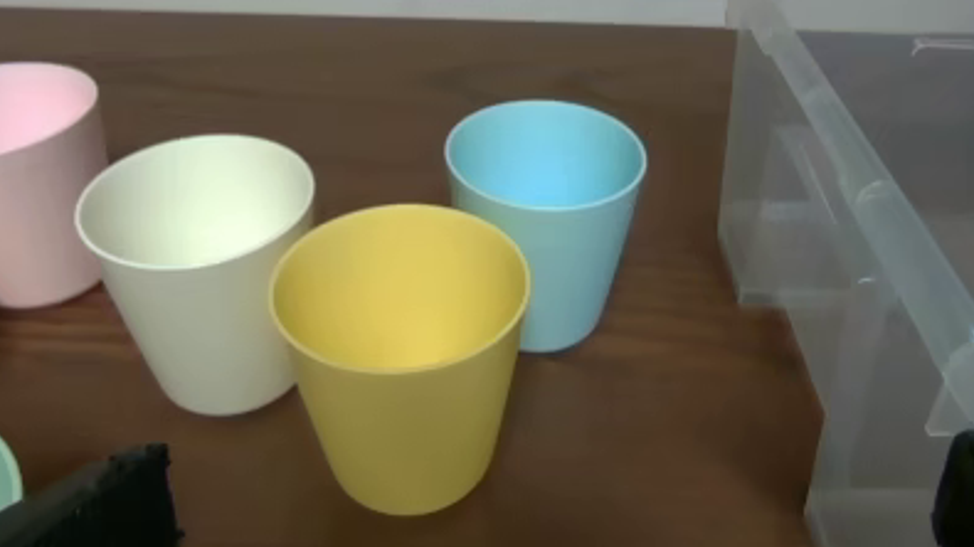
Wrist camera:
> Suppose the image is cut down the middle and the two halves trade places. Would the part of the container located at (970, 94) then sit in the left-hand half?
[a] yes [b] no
[a] yes
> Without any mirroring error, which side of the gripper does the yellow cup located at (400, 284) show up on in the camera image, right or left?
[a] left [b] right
[a] left
